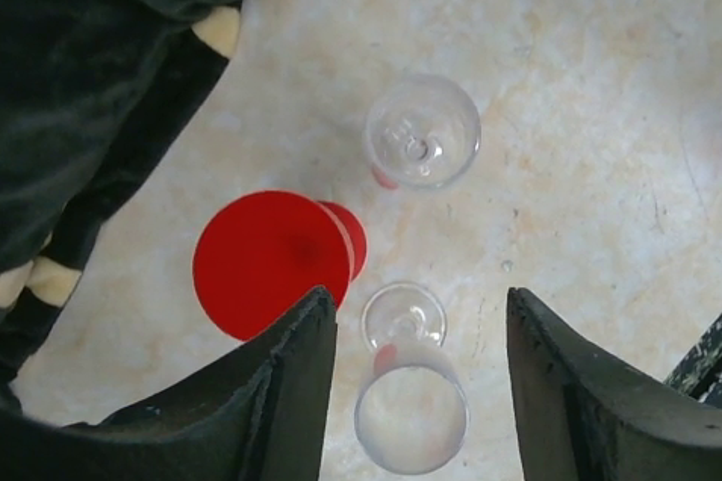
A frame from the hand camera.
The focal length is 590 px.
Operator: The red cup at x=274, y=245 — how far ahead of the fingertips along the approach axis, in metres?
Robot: about 0.111m
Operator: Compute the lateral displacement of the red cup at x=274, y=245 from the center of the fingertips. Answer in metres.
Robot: left: 0.077m
